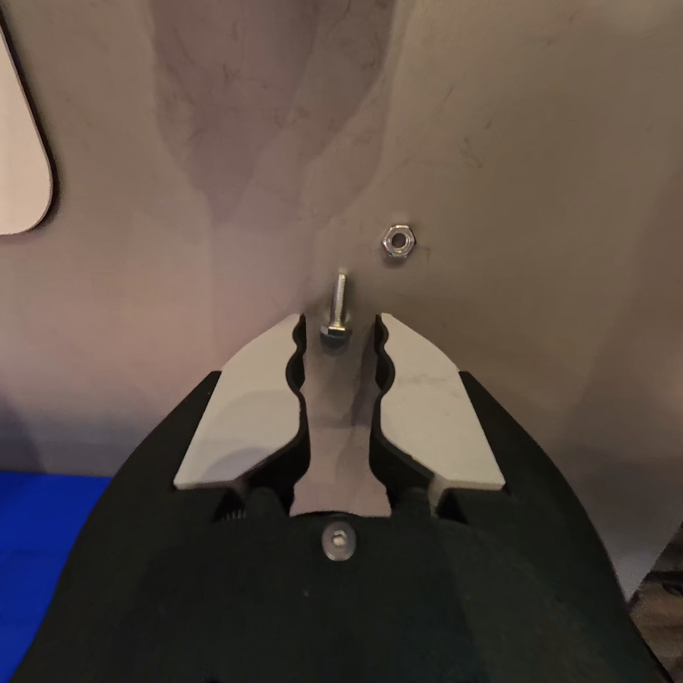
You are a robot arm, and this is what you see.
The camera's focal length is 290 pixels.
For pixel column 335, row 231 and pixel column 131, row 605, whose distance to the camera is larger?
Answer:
pixel column 335, row 231
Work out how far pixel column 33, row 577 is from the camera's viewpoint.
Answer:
12.7 cm
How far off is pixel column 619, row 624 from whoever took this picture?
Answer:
4.3 cm
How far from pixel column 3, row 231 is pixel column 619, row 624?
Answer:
23.5 cm
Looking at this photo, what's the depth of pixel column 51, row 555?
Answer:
13.7 cm
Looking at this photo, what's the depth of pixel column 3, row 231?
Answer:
13.1 cm
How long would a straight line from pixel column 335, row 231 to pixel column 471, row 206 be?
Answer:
6.3 cm
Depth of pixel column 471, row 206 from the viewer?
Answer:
13.0 cm
